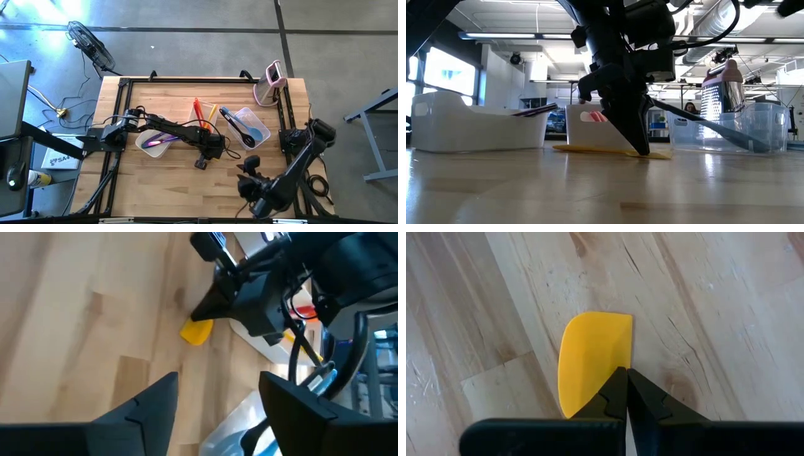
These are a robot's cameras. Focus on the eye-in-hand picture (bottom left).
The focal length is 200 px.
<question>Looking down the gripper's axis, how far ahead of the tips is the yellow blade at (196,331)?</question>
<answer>about 19.6 centimeters</answer>
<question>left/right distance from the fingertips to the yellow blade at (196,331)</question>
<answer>left by 2.0 centimeters</answer>
